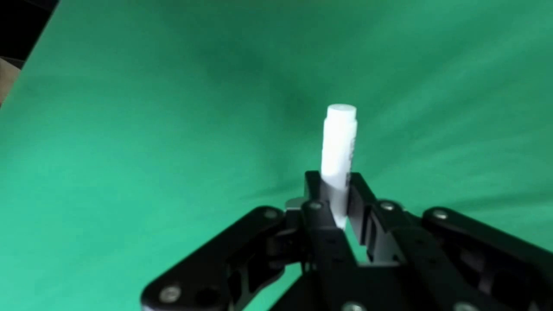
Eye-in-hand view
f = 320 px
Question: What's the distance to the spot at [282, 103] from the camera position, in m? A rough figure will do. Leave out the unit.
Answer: 0.28

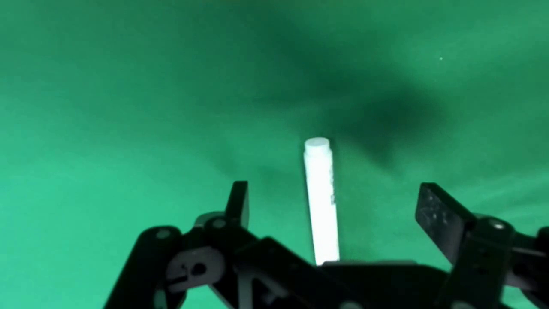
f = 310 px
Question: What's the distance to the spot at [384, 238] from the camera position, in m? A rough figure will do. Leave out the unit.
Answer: 0.21

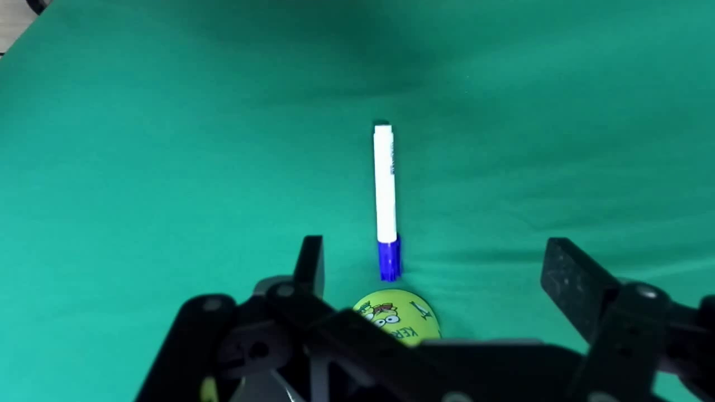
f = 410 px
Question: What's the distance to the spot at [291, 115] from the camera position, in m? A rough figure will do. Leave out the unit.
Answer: 0.32

